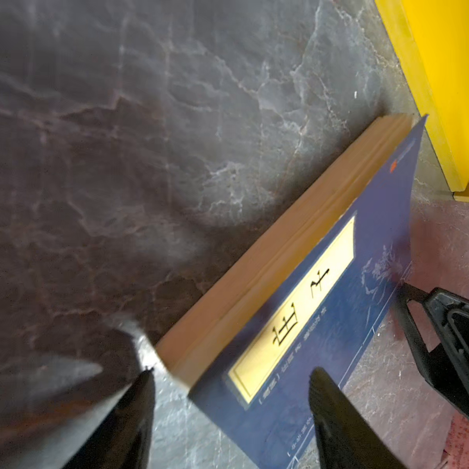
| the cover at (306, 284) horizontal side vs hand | Right. |
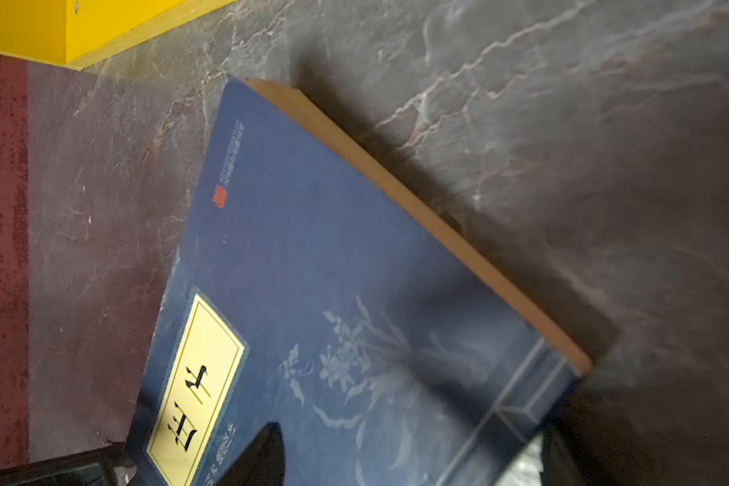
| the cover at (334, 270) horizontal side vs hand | Left. |
